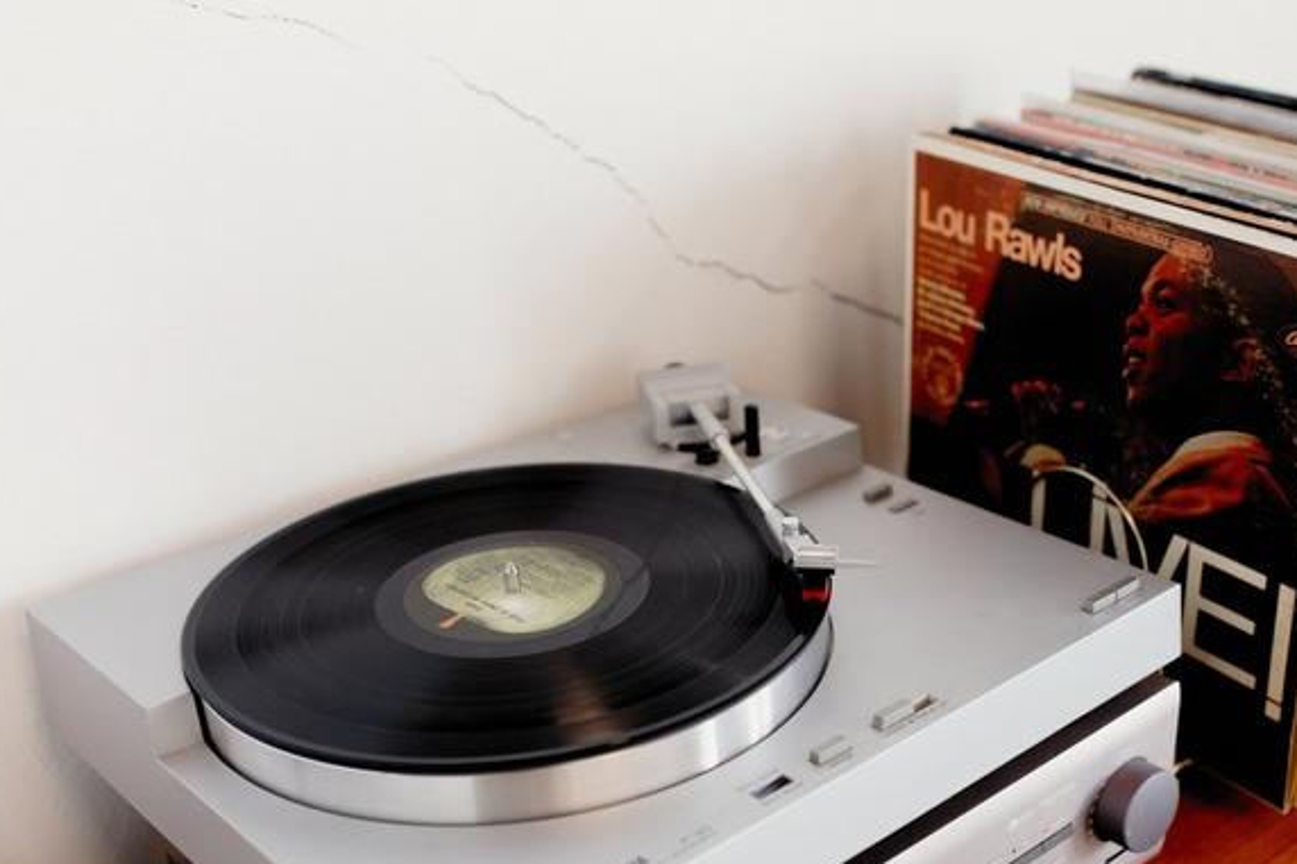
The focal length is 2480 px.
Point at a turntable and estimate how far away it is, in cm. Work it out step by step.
Position in the image: (620, 774)
Edges: (157, 828), (1173, 710)
Apparent size = sqrt((1173 - 157)^2 + (828 - 710)^2) = 1023 px
Physical size: about 46.0 cm
Distance from the camera = focal length * physical size / apparent size = 2480 * 46.0 / 1023 = 111.5 cm
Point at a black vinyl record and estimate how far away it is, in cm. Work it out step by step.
Position in the image: (497, 620)
Edges: (184, 656), (828, 583)
Apparent size = sqrt((828 - 184)^2 + (656 - 583)^2) = 648 px
Physical size: about 30.0 cm
Distance from the camera = focal length * physical size / apparent size = 2480 * 30.0 / 648 = 114.8 cm
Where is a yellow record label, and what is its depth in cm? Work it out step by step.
Position in the image: (518, 588)
Edges: (425, 590), (606, 583)
Apparent size = sqrt((606 - 425)^2 + (590 - 583)^2) = 181 px
Physical size: about 8.6 cm
Distance from the camera = focal length * physical size / apparent size = 2480 * 8.6 / 181 = 117.8 cm
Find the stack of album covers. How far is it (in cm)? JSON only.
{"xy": [1248, 384], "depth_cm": 123.8}
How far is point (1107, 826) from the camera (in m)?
1.218
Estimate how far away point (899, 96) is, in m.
1.507
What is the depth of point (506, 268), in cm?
135.1
